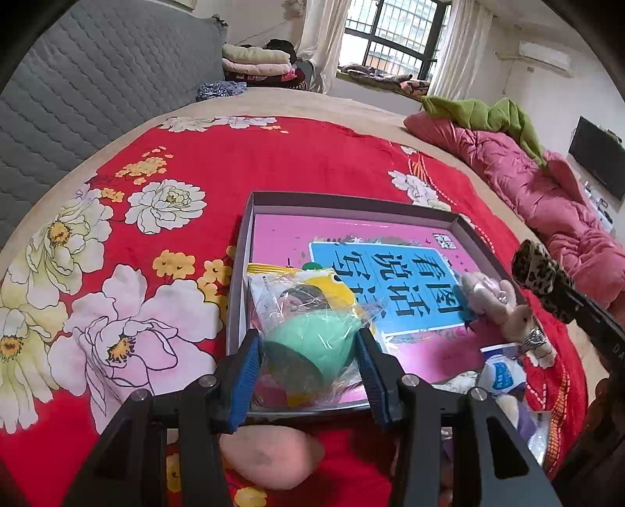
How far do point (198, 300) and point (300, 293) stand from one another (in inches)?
3.12

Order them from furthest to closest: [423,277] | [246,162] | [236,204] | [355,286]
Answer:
[246,162]
[236,204]
[423,277]
[355,286]

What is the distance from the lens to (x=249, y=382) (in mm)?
87

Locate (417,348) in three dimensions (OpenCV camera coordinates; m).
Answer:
(0.088, 0.062, 0.176)

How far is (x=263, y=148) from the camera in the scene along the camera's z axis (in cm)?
38.6

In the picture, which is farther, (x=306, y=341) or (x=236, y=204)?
(x=236, y=204)

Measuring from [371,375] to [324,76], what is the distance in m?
2.69

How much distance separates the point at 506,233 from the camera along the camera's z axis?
37.8cm

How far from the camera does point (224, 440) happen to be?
96 mm

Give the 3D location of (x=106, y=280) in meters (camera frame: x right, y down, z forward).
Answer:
(-0.190, 0.008, 0.164)

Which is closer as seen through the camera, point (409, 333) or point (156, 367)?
point (156, 367)

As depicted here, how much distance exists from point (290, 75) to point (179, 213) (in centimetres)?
174.2

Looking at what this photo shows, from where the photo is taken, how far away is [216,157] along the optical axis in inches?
13.34

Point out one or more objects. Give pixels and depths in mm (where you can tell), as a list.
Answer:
- scrunchie (537,271)
- yellow cartoon packet (313,281): 178 mm
- shallow grey box (352,201): 281 mm
- peach soft ball (274,454): 88 mm
- small plush toy (496,296): 194 mm
- pink quilt (547,195)

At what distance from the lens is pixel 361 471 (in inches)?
4.28

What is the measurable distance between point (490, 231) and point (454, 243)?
0.16 metres

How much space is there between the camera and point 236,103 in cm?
74.1

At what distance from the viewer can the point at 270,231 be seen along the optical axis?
0.820 feet
